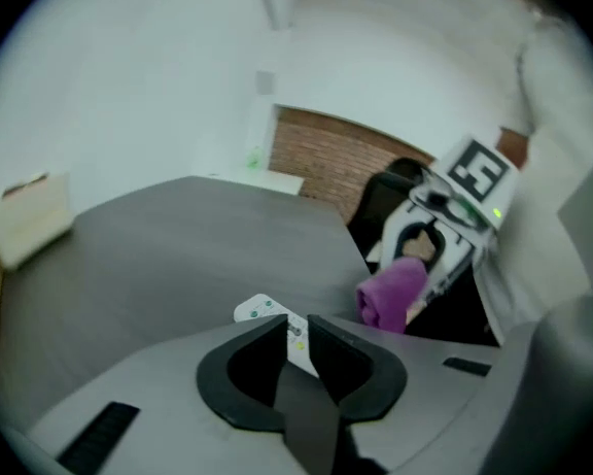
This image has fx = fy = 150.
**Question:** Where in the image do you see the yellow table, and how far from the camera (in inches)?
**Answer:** I can't find the yellow table in this picture.

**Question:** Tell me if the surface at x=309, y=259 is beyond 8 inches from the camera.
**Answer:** Yes

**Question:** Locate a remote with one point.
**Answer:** x=258, y=310

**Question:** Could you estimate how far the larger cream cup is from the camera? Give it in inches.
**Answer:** I can't tell, because I don't see any larger cream cup.

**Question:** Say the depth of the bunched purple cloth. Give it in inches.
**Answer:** It's 4.9 inches away.

